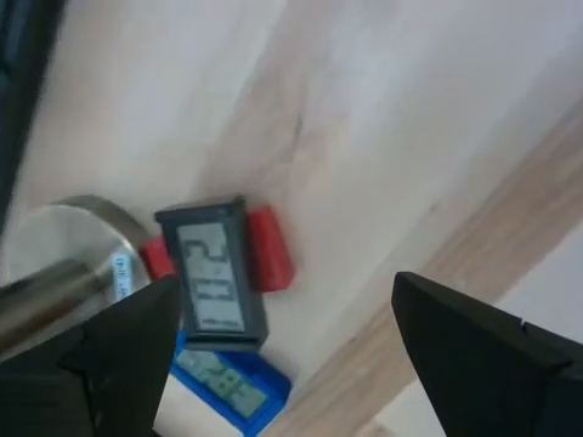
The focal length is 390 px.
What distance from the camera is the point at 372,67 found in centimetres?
15.2

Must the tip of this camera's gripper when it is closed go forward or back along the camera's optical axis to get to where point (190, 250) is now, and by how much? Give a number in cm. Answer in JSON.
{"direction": "forward", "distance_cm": 4.5}

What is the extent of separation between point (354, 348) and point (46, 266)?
0.15 metres

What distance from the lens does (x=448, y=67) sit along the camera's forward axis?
0.14 meters

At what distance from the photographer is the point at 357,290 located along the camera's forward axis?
17.9 centimetres

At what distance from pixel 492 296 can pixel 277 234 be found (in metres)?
0.09

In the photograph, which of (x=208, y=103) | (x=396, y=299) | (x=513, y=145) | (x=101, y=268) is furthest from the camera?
(x=101, y=268)

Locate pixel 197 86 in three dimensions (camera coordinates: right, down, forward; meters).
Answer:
(-0.042, -0.058, 0.171)

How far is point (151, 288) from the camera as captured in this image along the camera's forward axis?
3.56 inches

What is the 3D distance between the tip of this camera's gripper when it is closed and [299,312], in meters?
0.08

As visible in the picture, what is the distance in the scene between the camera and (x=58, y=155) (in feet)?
0.66

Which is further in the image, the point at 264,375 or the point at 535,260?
the point at 264,375

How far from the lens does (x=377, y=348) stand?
0.607 feet

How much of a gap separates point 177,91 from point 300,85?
0.186 ft

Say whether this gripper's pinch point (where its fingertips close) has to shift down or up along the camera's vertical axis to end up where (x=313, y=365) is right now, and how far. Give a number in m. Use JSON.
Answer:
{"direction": "down", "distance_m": 0.053}

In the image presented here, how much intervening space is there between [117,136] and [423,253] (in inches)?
6.01

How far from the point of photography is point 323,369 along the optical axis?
0.643 feet

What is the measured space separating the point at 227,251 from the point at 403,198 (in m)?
0.07

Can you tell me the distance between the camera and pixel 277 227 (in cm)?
17.2

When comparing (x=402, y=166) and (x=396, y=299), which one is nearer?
(x=396, y=299)

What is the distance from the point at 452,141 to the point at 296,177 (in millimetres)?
62

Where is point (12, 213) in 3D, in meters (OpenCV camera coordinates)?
(-0.168, -0.003, 0.221)

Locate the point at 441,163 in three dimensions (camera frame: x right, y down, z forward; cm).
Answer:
(5.7, -2.1, 15.5)

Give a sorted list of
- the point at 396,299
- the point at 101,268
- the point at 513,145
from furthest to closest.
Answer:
the point at 101,268 → the point at 513,145 → the point at 396,299

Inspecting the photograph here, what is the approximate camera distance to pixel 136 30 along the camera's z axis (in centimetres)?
17.1

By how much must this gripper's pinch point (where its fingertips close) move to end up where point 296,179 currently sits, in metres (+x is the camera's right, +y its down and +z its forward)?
(0.002, -0.037, 0.062)

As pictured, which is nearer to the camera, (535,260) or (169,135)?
(535,260)
